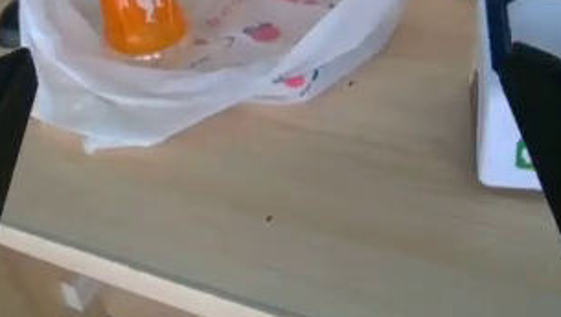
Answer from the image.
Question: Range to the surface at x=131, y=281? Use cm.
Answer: 31.0 centimetres

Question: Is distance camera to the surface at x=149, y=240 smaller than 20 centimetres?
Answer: no

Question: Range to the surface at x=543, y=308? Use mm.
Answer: 277 millimetres

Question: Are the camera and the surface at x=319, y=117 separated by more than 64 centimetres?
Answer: no

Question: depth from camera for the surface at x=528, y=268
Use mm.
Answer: 293 millimetres

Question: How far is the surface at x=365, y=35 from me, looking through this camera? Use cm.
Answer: 40.7 centimetres

